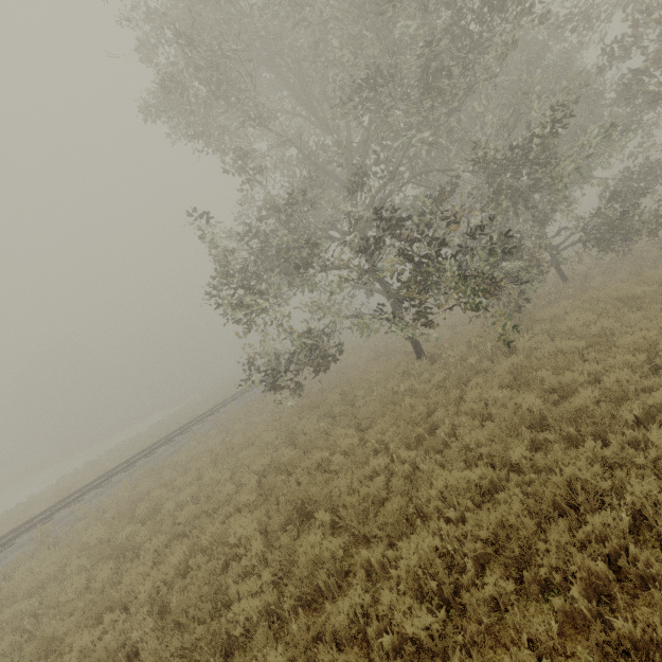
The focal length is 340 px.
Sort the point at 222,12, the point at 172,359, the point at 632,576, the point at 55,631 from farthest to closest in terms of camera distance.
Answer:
1. the point at 172,359
2. the point at 222,12
3. the point at 55,631
4. the point at 632,576

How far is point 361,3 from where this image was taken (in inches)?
370

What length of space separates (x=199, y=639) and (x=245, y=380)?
280 inches

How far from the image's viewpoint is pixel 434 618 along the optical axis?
11.9ft

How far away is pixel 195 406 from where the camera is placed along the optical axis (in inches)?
1347

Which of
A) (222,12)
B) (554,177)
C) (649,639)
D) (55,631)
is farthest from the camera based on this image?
(554,177)

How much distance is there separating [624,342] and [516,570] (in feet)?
21.7

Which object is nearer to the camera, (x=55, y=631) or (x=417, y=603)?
(x=417, y=603)

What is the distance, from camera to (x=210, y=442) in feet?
50.1

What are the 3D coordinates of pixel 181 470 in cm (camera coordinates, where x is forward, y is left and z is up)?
(1317, 578, -542)

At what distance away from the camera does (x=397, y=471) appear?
6.87 meters

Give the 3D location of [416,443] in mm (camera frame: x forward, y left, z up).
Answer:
(8143, -2056, -2701)

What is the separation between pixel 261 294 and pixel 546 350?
8321mm

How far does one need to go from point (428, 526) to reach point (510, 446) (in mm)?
2094

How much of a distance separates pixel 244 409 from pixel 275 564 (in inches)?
638

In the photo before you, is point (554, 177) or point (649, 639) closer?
point (649, 639)

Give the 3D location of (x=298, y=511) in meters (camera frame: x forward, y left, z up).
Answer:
(7.72, 0.75, -4.09)

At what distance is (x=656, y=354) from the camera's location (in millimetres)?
7067

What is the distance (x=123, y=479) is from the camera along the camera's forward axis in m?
15.9

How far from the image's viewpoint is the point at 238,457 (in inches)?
491

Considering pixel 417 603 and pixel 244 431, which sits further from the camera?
pixel 244 431

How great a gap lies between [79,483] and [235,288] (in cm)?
1733
